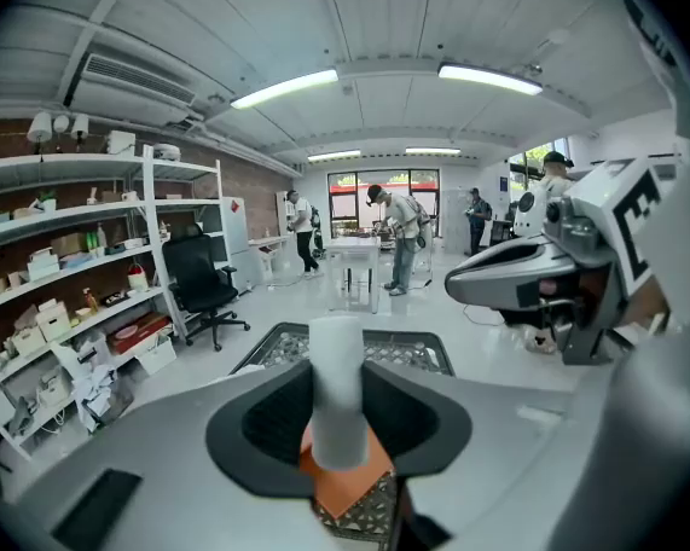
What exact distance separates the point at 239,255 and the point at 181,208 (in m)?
1.076

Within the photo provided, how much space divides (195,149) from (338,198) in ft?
13.405

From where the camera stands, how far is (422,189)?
5110mm

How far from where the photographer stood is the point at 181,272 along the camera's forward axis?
56.20 inches

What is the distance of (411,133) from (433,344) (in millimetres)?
3934

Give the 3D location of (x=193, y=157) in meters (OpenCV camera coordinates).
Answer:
(-2.308, -1.842, 1.984)

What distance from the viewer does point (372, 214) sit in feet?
17.980

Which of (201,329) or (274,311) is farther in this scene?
(274,311)

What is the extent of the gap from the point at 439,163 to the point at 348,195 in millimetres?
2905

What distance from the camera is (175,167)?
1.323 meters

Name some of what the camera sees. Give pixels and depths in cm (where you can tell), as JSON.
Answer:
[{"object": "orange box", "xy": [346, 489]}, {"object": "white table", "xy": [359, 253]}, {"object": "cylinder", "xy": [336, 389], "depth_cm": 8.1}]

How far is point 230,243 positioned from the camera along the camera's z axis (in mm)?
2301

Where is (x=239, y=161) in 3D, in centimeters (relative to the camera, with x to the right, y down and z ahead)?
(-210.5, -233.9, 299.2)

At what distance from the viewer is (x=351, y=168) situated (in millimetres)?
4979

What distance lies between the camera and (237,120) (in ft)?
6.953

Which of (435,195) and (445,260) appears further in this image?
(435,195)

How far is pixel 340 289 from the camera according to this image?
2758 mm

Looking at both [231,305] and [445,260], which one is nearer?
[231,305]
